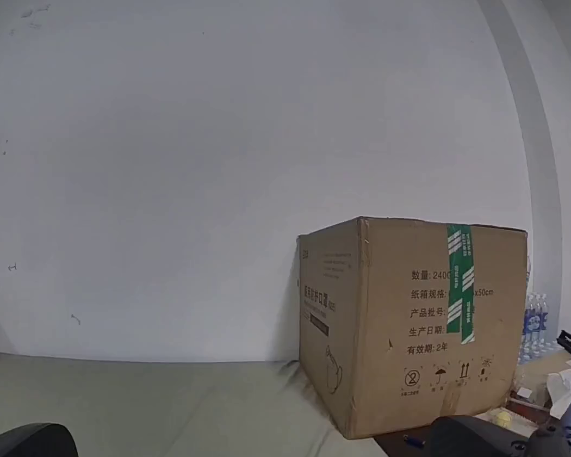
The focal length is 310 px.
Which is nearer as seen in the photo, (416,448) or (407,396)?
(416,448)

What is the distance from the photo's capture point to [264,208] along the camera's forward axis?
1.22 meters

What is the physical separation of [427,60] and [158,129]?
1.43m

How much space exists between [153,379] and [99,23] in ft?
5.50

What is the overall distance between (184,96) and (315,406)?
1.26m

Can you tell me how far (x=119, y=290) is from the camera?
107.8cm

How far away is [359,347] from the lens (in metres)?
0.60

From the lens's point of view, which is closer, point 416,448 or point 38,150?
point 416,448

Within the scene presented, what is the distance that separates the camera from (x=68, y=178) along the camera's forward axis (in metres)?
1.08

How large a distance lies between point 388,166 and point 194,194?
83.7 cm

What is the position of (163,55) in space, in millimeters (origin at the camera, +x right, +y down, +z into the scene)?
(-518, -811, 1212)

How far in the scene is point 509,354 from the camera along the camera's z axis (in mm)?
665

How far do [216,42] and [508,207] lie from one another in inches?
67.67

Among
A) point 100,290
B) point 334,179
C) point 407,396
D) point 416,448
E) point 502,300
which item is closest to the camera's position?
point 416,448

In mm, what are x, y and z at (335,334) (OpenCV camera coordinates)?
(131, 264, 747)

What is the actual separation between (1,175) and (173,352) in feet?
3.82

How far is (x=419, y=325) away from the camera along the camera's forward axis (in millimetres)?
624

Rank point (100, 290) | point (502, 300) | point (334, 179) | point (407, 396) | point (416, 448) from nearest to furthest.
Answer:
point (416, 448) → point (407, 396) → point (502, 300) → point (100, 290) → point (334, 179)

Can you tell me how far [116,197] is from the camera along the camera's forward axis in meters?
1.11

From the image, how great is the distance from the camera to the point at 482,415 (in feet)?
2.04

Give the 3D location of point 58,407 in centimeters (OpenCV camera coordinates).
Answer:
(-61.1, 46.9, 57.9)

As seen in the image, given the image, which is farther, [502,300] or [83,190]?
[83,190]

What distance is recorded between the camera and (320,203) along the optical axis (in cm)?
126.0
